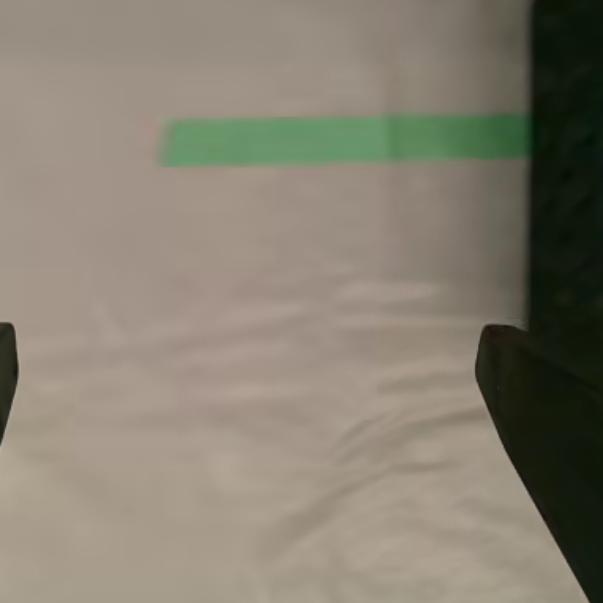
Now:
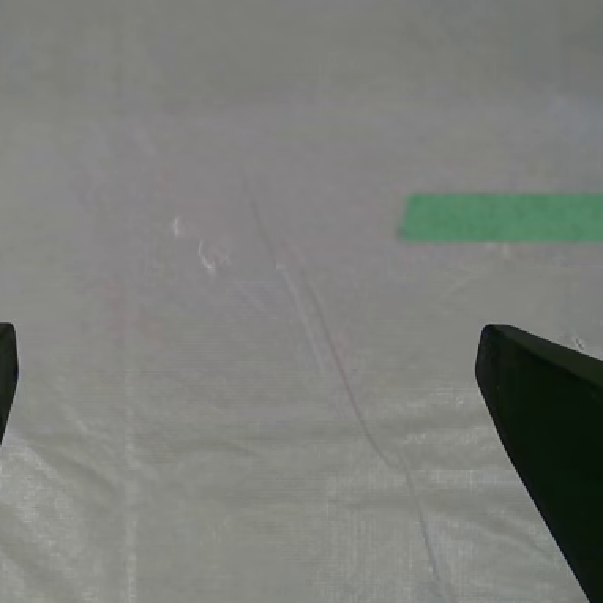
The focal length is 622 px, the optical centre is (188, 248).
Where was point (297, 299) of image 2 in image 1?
[60, 232]
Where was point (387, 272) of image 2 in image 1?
[148, 200]
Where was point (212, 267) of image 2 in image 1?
out of view
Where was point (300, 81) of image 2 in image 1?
[51, 8]
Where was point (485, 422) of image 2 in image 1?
[249, 340]
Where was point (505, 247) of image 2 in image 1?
[261, 170]
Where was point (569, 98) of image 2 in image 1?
[314, 23]
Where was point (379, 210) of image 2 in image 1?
[137, 139]
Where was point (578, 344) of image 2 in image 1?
[331, 261]
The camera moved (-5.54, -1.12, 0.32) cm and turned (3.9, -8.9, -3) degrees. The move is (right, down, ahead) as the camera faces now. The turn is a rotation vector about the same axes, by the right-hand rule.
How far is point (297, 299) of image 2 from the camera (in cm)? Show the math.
In image 1: (60, 232)
Lens distortion: small
Without the rotation = (60, 232) rotated by (-3.9, 8.9, 3) degrees = (158, 270)
Shift in x = 158 - 297 = -139 px
Pixels from centre = 158 - 188 = -30 px
Depth = (focal length · move right - pixels from centre · move ahead) / shift = (622 · (-5.54) - (-30) · 0.32) / (-139) = (-3445.88 - (-9.6)) / (-139) = -3436.28 / (-139) = 24.7 cm
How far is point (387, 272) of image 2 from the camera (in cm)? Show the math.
In image 1: (148, 200)
Lens distortion: small
Without the rotation = (148, 200) rotated by (-3.9, 8.9, 3) degrees = (246, 243)
Shift in x = 246 - 387 = -141 px
Pixels from centre = 246 - 188 = 58 px
Depth = (focal length · move right - pixels from centre · move ahead) / shift = (622 · (-5.54) - 58 · 0.32) / (-141) = (-3445.88 - 18.56) / (-141) = -3464.44 / (-141) = 24.6 cm
